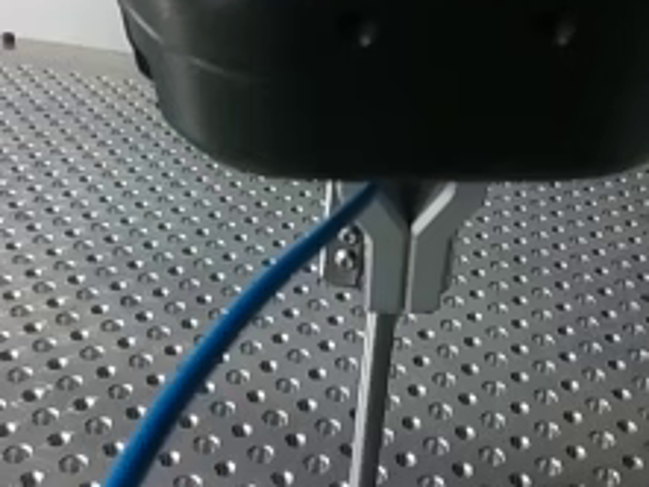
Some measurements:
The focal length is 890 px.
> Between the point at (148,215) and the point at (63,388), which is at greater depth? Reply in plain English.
The point at (148,215) is further away.
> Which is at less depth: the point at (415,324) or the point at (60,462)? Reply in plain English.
The point at (60,462) is closer to the camera.
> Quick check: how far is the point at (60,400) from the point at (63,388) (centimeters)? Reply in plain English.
The distance is about 1.1 centimeters.
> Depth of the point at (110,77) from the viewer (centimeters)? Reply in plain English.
Close to 65.0 centimeters.
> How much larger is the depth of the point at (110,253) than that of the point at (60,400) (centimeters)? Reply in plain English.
Around 9.7 centimeters, I think.
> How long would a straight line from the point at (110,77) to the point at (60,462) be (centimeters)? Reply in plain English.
Around 40.2 centimeters, point to point.
